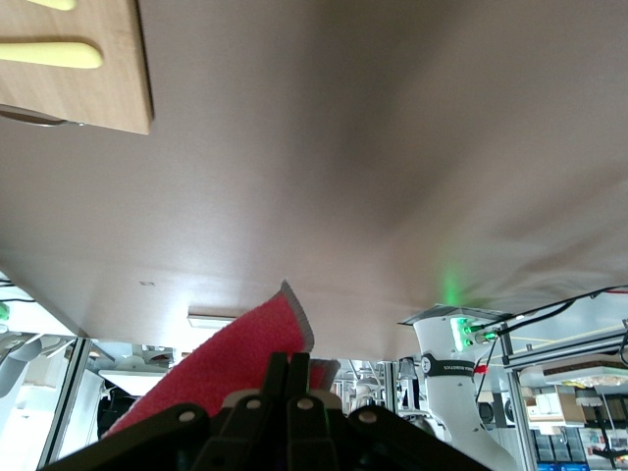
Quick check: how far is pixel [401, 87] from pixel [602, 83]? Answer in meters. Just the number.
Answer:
0.172
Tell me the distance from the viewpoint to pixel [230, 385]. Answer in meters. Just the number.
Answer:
0.154
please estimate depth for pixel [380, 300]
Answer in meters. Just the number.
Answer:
0.861
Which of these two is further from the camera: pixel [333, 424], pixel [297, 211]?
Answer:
pixel [297, 211]
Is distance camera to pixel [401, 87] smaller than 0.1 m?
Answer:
no
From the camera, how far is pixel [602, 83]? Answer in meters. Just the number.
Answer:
0.324
